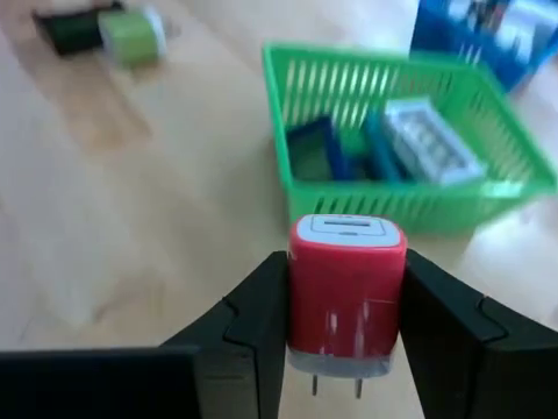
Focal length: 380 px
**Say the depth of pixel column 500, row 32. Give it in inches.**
12.1 inches.

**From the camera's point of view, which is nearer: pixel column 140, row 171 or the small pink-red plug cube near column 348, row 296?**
The small pink-red plug cube near column 348, row 296.

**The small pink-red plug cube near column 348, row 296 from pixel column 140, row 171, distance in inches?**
6.9 inches.

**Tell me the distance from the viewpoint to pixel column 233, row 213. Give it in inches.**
8.7 inches.

